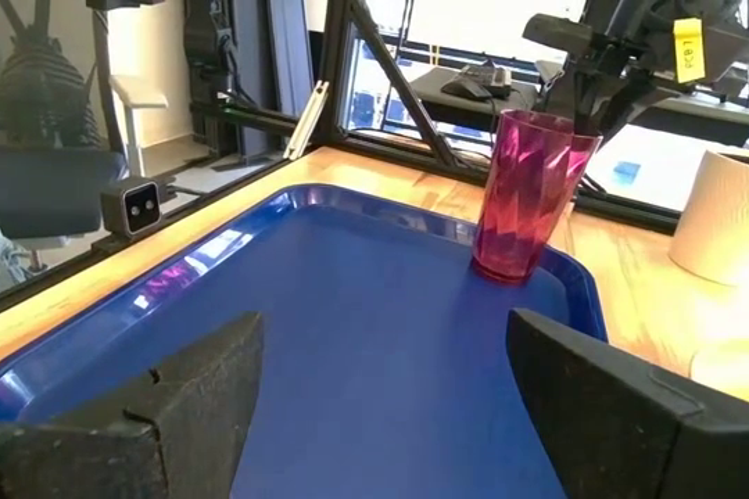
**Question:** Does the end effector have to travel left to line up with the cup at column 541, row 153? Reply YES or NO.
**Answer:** NO

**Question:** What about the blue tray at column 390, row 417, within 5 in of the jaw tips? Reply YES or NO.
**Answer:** NO

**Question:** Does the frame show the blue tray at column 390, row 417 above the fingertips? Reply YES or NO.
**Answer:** NO

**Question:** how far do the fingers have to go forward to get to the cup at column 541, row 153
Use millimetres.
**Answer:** 298

